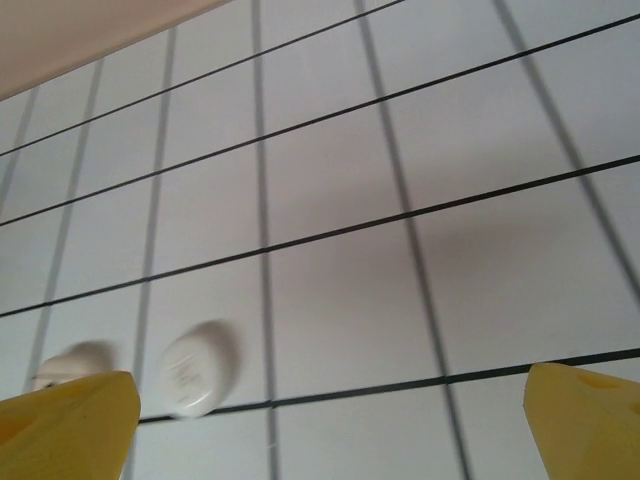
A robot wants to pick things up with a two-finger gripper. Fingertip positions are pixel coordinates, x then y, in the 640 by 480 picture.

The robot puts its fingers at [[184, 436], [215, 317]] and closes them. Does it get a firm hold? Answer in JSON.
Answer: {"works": true}

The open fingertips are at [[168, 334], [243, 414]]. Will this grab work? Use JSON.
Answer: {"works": true}

